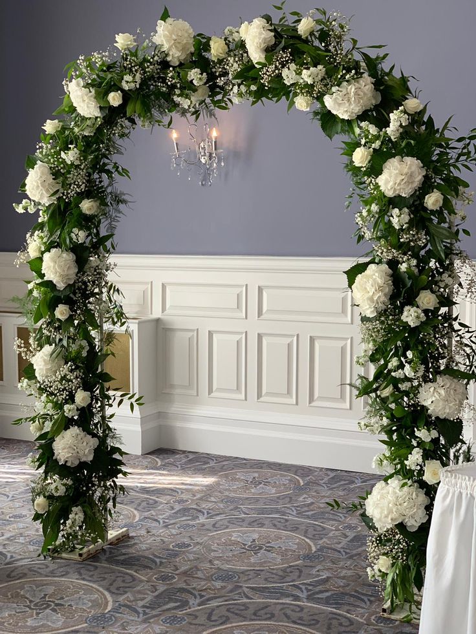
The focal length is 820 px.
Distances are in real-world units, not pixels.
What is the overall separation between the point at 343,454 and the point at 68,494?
2.22 m

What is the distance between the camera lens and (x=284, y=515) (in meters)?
4.51

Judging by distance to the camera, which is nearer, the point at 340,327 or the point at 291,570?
the point at 291,570

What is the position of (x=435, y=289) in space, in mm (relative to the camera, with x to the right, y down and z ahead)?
(759, -107, 3133)

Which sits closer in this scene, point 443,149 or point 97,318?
point 443,149

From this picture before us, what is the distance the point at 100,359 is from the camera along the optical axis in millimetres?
3801

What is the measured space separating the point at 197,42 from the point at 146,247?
2766 millimetres

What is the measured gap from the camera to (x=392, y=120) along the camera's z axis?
3.06 metres

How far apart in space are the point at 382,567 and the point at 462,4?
355 centimetres

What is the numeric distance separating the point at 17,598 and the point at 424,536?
1.70 m

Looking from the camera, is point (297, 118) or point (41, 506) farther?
point (297, 118)

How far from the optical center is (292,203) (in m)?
5.62

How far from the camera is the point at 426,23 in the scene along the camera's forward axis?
5.13m

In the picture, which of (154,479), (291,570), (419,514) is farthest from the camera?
(154,479)

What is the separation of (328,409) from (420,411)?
239 cm

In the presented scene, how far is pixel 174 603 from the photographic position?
3.36 m

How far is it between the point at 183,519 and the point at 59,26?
4.00 metres

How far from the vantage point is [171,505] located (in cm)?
468

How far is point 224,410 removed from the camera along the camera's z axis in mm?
5844

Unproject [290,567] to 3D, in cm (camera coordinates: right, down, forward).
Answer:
(24, 116, 376)

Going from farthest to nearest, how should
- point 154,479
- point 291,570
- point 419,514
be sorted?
1. point 154,479
2. point 291,570
3. point 419,514

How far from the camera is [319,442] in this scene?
5512 millimetres

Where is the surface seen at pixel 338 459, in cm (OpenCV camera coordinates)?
(67, 96, 546)
